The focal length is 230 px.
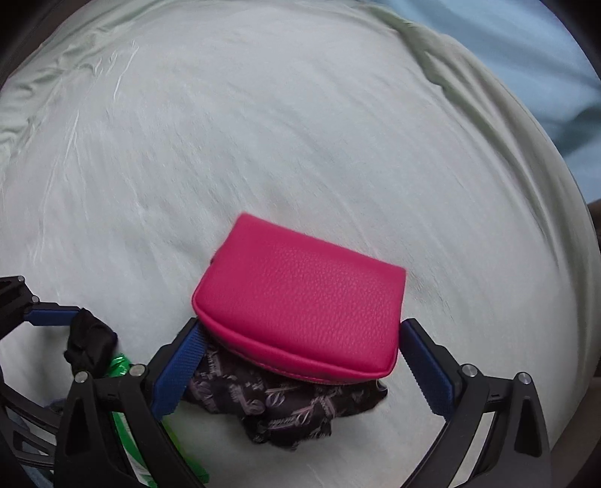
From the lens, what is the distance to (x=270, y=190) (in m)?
0.142

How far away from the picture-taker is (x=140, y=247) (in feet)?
0.433

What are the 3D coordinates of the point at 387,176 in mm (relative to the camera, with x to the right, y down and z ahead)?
(62, -55, 149)

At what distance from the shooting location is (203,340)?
0.098 metres

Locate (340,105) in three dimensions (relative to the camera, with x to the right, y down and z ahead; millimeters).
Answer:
(33, -122, 158)

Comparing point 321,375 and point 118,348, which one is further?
point 118,348

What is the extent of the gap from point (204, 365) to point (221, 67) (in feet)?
0.826

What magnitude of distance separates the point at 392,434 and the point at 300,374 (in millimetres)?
112

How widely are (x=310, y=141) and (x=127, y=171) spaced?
0.150 meters

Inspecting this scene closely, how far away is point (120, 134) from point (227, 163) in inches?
5.17

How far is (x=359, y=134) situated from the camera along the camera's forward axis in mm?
154

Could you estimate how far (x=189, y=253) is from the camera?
0.437 feet

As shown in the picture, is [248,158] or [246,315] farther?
[248,158]

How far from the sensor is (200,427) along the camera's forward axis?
0.377ft

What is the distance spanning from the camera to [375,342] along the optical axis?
85mm

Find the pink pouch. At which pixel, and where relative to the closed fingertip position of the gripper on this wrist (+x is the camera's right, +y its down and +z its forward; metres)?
(301,300), offset (-0.001, -0.018, -0.040)

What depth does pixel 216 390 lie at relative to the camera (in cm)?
9.3

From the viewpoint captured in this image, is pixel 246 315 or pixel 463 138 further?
pixel 463 138

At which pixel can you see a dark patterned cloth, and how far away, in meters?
(282, 409), 0.093 meters
